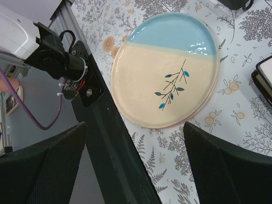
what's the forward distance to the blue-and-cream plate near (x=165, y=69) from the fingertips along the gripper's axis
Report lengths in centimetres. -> 15.0 cm.
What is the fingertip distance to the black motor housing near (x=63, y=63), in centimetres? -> 28.3 cm.
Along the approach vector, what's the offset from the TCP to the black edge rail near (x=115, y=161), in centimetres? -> 4.8 cm.
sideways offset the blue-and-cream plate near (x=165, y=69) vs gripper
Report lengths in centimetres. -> Right by 5.2 cm.
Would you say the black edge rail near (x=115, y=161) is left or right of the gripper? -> Left.
